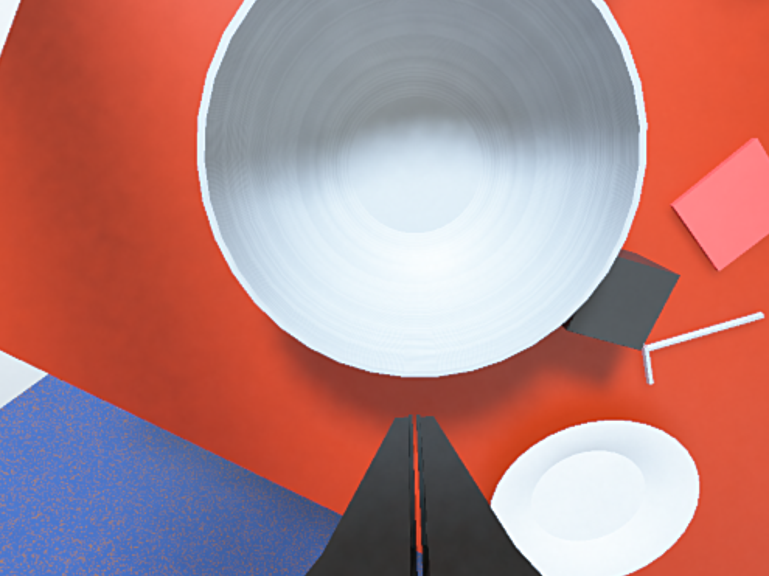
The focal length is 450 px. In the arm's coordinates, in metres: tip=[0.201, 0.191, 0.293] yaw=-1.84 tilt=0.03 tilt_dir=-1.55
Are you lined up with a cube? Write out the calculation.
Cube: at (625, 301)
Where the gripper would land: (397, 234)
Offset right in the image: about 0.126 m
Offset up in the image: about -0.035 m
Image right, in the arm's axes = (cos(yaw), sin(yaw)) = (cos(-1.84), sin(-1.84)) = (-0.266, -0.964)
Image up, in the arm's axes = (-sin(yaw), cos(yaw)) = (0.964, -0.266)
Move = offset right * image right + offset up * image up = 0.126 * (-0.266, -0.964) + (-0.035) * (0.964, -0.266) = (-0.067, -0.112) m
Target = tip + move = (0.201, 0.191) + (-0.067, -0.112) = (0.134, 0.079) m
Distance to move = sqrt((-0.067)^2 + (-0.112)^2) = 0.131 m
Lined up (within 0.02 m)? 0.131 >= 0.02, so no
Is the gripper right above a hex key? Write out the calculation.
Hex key: at (690, 336)
Where the gripper would land: (397, 234)
Offset right in the image: about 0.201 m
Offset up in the image: about -0.081 m
Image right, in the arm's axes = (cos(yaw), sin(yaw)) = (cos(-1.84), sin(-1.84)) = (-0.266, -0.964)
Image up, in the arm's axes = (-sin(yaw), cos(yaw)) = (0.964, -0.266)
Move = offset right * image right + offset up * image up = 0.201 * (-0.266, -0.964) + (-0.081) * (0.964, -0.266) = (-0.132, -0.172) m
Target = tip + move = (0.201, 0.191) + (-0.132, -0.172) = (0.069, 0.019) m
Distance to move = sqrt((-0.132)^2 + (-0.172)^2) = 0.217 m
Lined up (within 0.02 m)? 0.217 >= 0.02, so no
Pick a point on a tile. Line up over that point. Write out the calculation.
Tile: at (735, 205)
Where the gripper would land: (397, 234)
Offset right in the image: about 0.214 m
Offset up in the image: about 0.008 m
Image right, in the arm's axes = (cos(yaw), sin(yaw)) = (cos(-1.84), sin(-1.84)) = (-0.266, -0.964)
Image up, in the arm's axes = (-sin(yaw), cos(yaw)) = (0.964, -0.266)
Move = offset right * image right + offset up * image up = 0.214 * (-0.266, -0.964) + 0.008 * (0.964, -0.266) = (-0.049, -0.208) m
Target = tip + move = (0.201, 0.191) + (-0.049, -0.208) = (0.152, -0.017) m
Distance to move = sqrt((-0.049)^2 + (-0.208)^2) = 0.214 m
Already lined up (within 0.02 m)? 0.214 >= 0.02, so no
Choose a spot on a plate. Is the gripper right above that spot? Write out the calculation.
Plate: at (597, 500)
Where the gripper would land: (397, 234)
Offset right in the image: about 0.151 m
Offset up in the image: about -0.225 m
Image right, in the arm's axes = (cos(yaw), sin(yaw)) = (cos(-1.84), sin(-1.84)) = (-0.266, -0.964)
Image up, in the arm's axes = (-sin(yaw), cos(yaw)) = (0.964, -0.266)
Move = offset right * image right + offset up * image up = 0.151 * (-0.266, -0.964) + (-0.225) * (0.964, -0.266) = (-0.257, -0.086) m
Target = tip + move = (0.201, 0.191) + (-0.257, -0.086) = (-0.056, 0.105) m
Distance to move = sqrt((-0.257)^2 + (-0.086)^2) = 0.271 m
Lined up (within 0.02 m)? 0.271 >= 0.02, so no
